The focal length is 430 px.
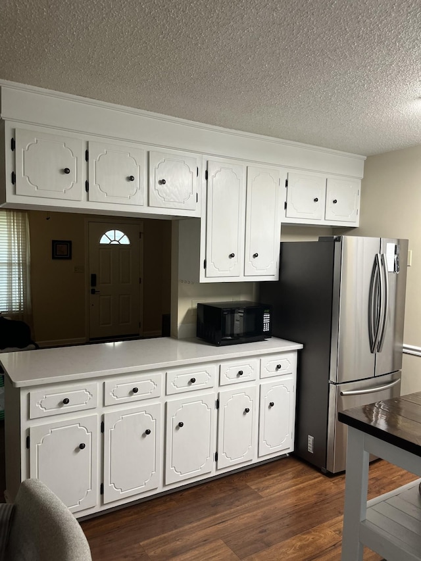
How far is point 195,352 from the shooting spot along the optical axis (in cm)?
296

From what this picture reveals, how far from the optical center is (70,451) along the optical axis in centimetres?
238

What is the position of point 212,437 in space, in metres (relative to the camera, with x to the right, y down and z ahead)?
(0.01, 1.05, 2.91)

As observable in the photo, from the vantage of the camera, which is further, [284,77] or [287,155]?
[287,155]

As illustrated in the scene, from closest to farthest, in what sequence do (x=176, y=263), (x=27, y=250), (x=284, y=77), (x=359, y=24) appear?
(x=359, y=24) → (x=284, y=77) → (x=176, y=263) → (x=27, y=250)

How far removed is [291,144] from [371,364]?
181cm

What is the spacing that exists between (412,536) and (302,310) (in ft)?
5.54

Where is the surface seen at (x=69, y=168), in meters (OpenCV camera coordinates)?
(-0.83, -0.65, 2.53)

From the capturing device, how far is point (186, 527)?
2.50 metres

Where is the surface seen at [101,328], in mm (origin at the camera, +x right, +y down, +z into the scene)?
(-1722, 759, 6828)

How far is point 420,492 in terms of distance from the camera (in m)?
2.21

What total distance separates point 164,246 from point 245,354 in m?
4.36

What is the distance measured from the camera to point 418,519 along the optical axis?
6.59 ft

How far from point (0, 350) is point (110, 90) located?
4189 millimetres

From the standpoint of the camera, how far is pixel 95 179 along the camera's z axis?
8.57 feet

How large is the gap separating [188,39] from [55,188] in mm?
1165

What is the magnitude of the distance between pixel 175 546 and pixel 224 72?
8.14 ft

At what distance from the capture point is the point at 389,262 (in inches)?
127

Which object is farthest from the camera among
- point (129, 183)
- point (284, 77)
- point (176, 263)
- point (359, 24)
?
point (176, 263)

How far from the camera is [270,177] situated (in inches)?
132

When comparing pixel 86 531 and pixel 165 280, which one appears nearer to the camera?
pixel 86 531

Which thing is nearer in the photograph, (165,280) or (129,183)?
(129,183)

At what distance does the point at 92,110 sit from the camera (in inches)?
101
